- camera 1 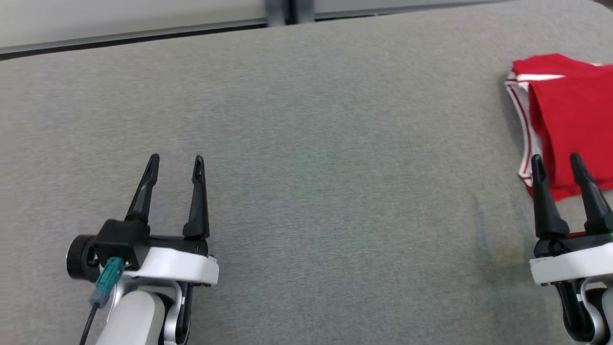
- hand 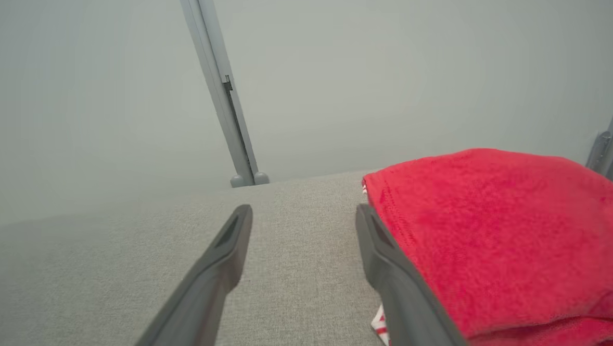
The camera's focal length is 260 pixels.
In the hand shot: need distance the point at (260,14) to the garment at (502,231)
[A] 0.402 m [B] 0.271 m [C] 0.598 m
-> C
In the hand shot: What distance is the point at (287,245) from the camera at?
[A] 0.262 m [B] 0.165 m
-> A
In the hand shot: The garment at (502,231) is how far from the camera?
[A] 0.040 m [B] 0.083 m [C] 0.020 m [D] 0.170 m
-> D
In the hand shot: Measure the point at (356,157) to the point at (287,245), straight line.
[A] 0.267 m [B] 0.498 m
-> B
